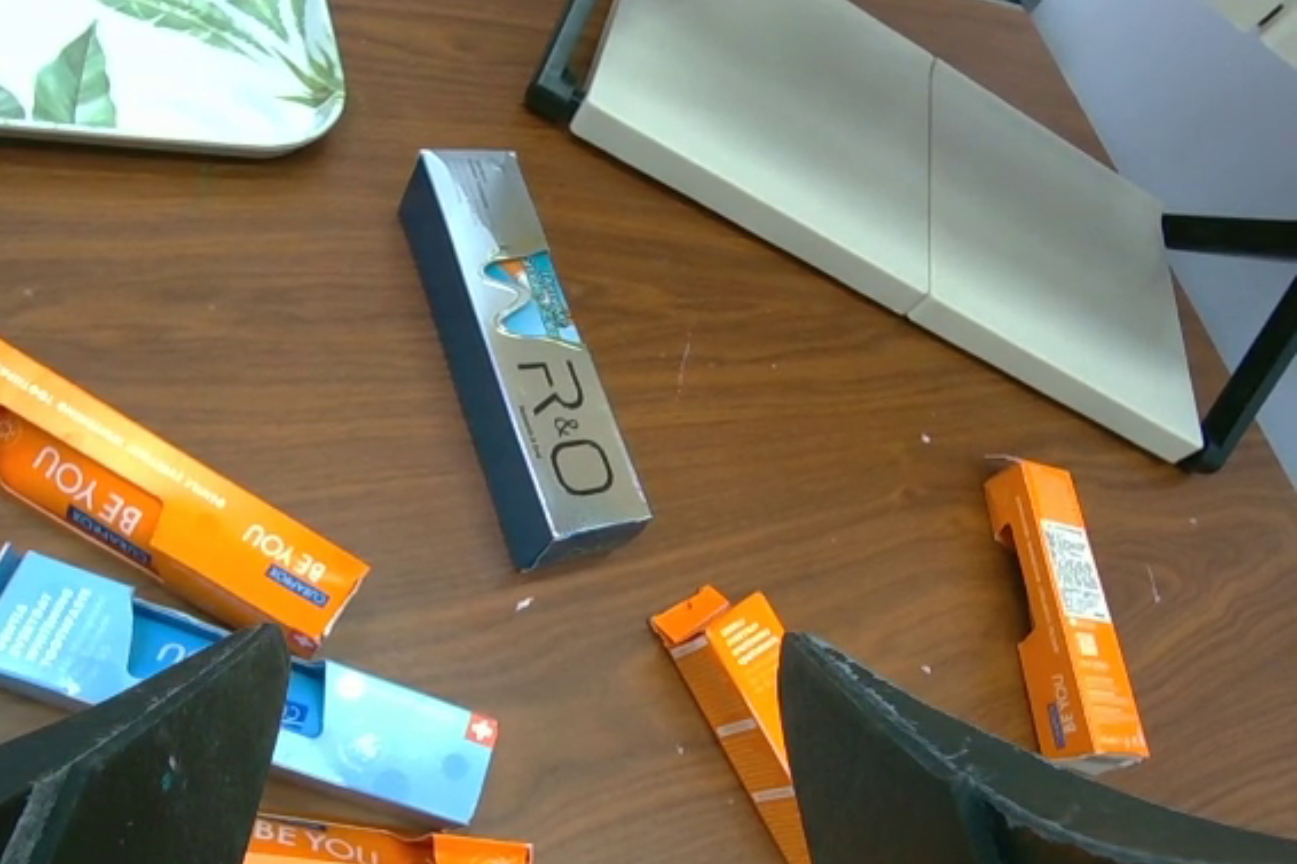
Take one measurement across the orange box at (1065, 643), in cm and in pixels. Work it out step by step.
Physical size ≈ 16.4 cm
Edge pixels: (1017, 463), (1100, 771)
Size in the image = √((1100 − 1017)² + (771 − 463)²) = 319 px
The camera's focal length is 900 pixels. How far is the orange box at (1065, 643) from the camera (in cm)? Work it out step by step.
Distance = focal length × physical size ÷ size in the image = 900 × 16.4 ÷ 319 = 46.3 cm
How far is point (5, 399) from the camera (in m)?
0.281
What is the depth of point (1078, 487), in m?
0.555
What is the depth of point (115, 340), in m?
0.340
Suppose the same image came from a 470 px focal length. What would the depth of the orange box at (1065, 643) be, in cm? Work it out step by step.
Distance = focal length × physical size ÷ size in the image = 470 × 16.4 ÷ 319 = 24.2 cm
